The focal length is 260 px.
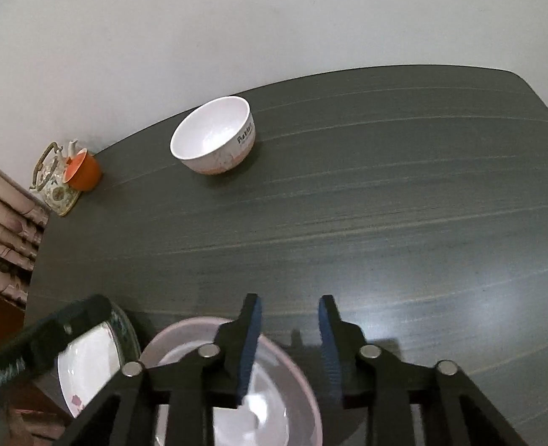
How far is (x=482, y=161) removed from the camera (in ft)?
0.78

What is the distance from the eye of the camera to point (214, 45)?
355 millimetres

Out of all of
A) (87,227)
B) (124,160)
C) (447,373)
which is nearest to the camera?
(447,373)

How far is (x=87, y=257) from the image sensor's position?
38.2 centimetres

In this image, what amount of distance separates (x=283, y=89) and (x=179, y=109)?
21.6 cm

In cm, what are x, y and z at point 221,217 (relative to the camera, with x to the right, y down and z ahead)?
(-6.4, -0.7, 31.5)

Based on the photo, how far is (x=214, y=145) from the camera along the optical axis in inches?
14.35

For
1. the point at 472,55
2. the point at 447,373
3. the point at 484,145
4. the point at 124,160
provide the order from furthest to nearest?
the point at 124,160, the point at 472,55, the point at 484,145, the point at 447,373

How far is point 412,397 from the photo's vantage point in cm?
6.0

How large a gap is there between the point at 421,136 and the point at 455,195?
0.09 meters

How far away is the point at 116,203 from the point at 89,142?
0.919 feet

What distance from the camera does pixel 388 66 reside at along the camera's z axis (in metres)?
0.36

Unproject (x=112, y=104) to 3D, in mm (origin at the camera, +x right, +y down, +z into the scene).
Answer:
(-348, -253, 444)

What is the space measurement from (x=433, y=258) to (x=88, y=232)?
547mm

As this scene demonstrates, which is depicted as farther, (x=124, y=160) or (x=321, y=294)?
(x=124, y=160)

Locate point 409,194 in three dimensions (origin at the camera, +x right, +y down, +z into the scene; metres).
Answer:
(0.143, -0.031, 0.251)

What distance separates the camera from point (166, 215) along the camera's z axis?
1.152 ft

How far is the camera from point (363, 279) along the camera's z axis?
228 mm

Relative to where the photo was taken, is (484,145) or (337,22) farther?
(337,22)

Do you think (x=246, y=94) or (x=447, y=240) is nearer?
(x=447, y=240)

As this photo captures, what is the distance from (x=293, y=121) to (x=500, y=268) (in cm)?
32.3

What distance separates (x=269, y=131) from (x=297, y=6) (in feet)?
0.68

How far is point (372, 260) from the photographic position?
23.3cm
